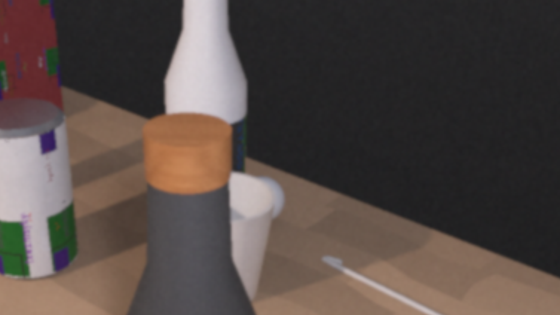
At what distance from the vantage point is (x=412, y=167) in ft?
7.45

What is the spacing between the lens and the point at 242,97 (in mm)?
569

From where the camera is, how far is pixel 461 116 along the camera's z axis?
265.0cm

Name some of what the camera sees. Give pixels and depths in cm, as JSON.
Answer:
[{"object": "can", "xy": [24, 187], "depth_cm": 53.9}]

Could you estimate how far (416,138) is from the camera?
2.46m

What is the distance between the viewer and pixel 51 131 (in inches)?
21.12

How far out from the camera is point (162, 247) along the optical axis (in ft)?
0.88

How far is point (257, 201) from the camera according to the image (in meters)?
0.57

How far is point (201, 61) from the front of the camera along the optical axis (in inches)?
21.52
